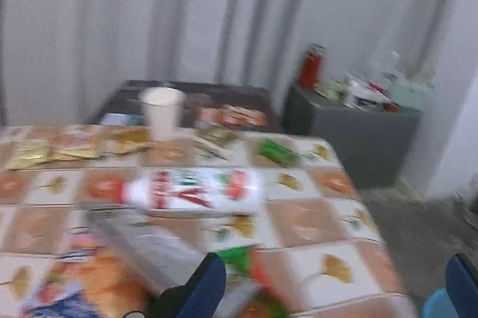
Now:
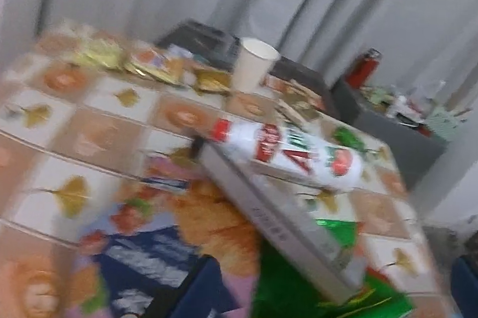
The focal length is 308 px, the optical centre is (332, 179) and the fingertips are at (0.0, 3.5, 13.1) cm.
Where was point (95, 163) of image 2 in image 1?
[32, 252]
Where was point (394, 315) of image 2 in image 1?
out of view
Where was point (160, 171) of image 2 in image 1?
[78, 245]
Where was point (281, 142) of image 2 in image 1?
[172, 186]
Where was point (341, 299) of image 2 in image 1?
out of view
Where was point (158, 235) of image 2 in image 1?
[69, 300]
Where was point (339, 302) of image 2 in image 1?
out of view
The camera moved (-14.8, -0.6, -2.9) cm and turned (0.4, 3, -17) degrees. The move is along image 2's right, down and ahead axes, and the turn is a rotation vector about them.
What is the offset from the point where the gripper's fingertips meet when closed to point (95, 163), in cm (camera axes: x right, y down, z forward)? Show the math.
Match in image 1: (32, 252)
Lens distortion: too large to triangulate
Estimated depth ≈ 23.9 cm
Right of the camera ≈ -23.6 cm
Down from the camera ≈ -1.5 cm
Offset = (right, down, depth) - fingertips = (-23.6, -1.5, 23.9) - (0.0, 3.5, 13.1) = (-23.6, -5.0, 10.8) cm
Between the fingers? no
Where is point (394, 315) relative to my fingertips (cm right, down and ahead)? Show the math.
Match in image 1: out of view, so can't triangulate
Estimated depth ≈ 23.8 cm
Right of the camera ≈ 5.3 cm
Down from the camera ≈ 11.5 cm
Offset = (right, down, depth) - fingertips = (5.3, 11.5, 23.8) - (0.0, 3.5, 13.1) = (5.3, 8.0, 10.7) cm
Between the fingers? no
